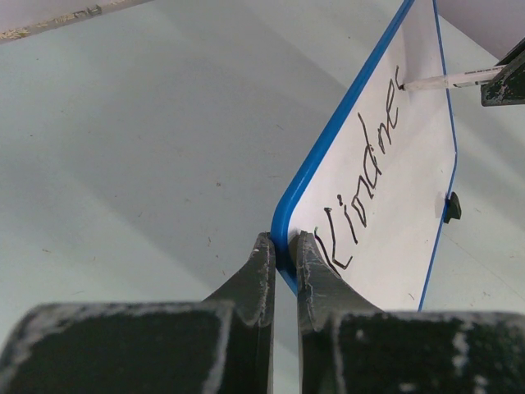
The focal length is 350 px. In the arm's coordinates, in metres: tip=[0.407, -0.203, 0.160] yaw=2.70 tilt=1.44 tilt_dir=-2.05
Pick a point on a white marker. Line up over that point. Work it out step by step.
White marker: pixel (471, 78)
Where the gripper would land: (237, 325)
Gap right in the picture ≈ 0.120 m
Gap up in the picture ≈ 0.128 m
Picture right, in the arm's axes = (cos(yaw), sin(yaw)) = (cos(2.70), sin(2.70)) = (-0.904, 0.427)
Picture up, in the arm's axes = (-sin(yaw), cos(yaw)) = (-0.427, -0.904)
Move = gap right × picture right + gap up × picture up = 0.120 × (-0.904, 0.427) + 0.128 × (-0.427, -0.904) = (-0.163, -0.064) m
Target = tip + move = (0.407, -0.203) + (-0.163, -0.064) = (0.244, -0.267) m
Length of the move = √((-0.163)² + (-0.064)²) = 0.175 m
Already lined up (within 0.02 m)? 0.175 ≥ 0.02, so no
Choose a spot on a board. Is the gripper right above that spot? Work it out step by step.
Board: pixel (367, 192)
Where the gripper would land: (237, 325)
Gap right in the picture ≈ 0.052 m
Gap up in the picture ≈ 0.048 m
Picture right, in the arm's axes = (cos(yaw), sin(yaw)) = (cos(2.70), sin(2.70)) = (-0.904, 0.427)
Picture up, in the arm's axes = (-sin(yaw), cos(yaw)) = (-0.427, -0.904)
Move = gap right × picture right + gap up × picture up = 0.052 × (-0.904, 0.427) + 0.048 × (-0.427, -0.904) = (-0.068, -0.021) m
Target = tip + move = (0.407, -0.203) + (-0.068, -0.021) = (0.339, -0.224) m
Length of the move = √((-0.068)² + (-0.021)²) = 0.071 m
Lined up (within 0.02 m)? 0.071 ≥ 0.02, so no
